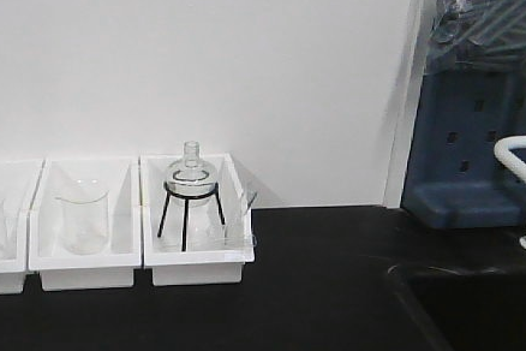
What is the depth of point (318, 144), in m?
1.017
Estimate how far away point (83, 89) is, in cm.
94.9
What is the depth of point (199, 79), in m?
0.958
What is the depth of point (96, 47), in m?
0.924
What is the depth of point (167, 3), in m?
0.902
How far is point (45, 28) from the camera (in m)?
0.906
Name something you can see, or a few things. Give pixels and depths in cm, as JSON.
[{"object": "black wire tripod stand", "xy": [186, 198], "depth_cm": 86.7}, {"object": "blue-grey pegboard drying rack", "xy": [455, 179], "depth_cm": 104.9}, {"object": "small glass beaker right bin", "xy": [238, 235], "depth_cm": 84.0}, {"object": "round glass flask", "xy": [190, 182], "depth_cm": 87.5}]
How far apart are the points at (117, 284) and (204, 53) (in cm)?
38.5
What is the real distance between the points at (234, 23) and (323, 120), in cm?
22.8
